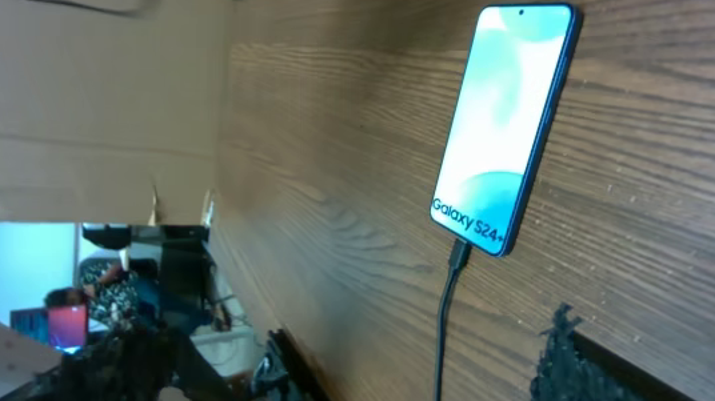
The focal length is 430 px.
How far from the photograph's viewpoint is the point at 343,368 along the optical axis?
44.7cm

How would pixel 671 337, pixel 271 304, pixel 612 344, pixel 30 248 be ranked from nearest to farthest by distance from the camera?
pixel 671 337 < pixel 612 344 < pixel 271 304 < pixel 30 248

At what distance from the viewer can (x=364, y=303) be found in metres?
0.417

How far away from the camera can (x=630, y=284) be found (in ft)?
0.722

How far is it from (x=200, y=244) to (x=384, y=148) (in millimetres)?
3215

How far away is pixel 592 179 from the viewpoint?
236mm

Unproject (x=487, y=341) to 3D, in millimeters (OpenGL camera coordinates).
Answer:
(88, -95, -295)

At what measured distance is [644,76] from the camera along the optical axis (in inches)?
8.44

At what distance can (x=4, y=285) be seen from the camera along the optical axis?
324.5cm

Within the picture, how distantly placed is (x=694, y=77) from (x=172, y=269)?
3349mm

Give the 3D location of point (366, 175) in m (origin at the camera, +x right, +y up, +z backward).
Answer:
(0.008, 0.025, -0.420)

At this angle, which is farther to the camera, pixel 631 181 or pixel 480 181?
pixel 480 181

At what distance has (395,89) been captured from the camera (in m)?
0.385

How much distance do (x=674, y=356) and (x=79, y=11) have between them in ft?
2.835

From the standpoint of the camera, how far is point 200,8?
2.576ft

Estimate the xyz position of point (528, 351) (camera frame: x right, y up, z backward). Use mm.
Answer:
(106, -93, -268)

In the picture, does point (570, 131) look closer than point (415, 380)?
Yes

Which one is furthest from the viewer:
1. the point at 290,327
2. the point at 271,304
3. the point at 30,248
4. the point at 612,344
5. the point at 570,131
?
the point at 30,248

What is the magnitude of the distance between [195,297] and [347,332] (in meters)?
2.954

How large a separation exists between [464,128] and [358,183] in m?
0.153

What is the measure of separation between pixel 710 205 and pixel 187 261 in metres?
3.377

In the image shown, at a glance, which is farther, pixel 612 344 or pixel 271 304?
pixel 271 304

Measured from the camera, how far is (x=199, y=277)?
10.504 feet
